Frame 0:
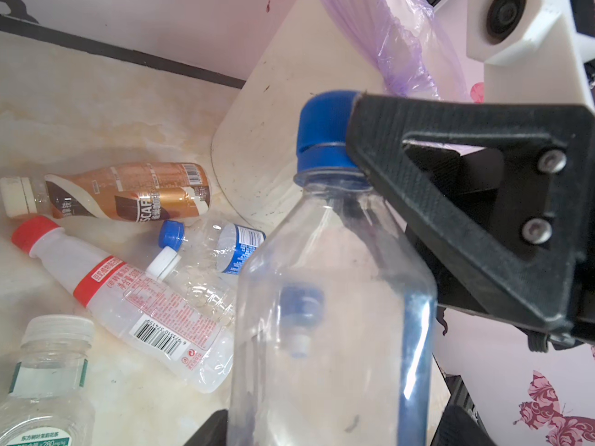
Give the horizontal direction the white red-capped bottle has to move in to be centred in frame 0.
right
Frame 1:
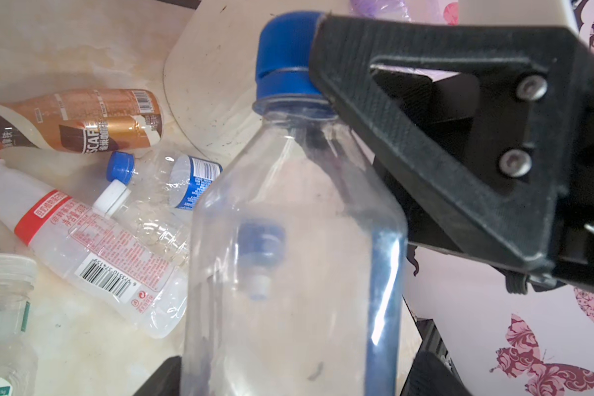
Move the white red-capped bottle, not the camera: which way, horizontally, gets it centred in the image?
right
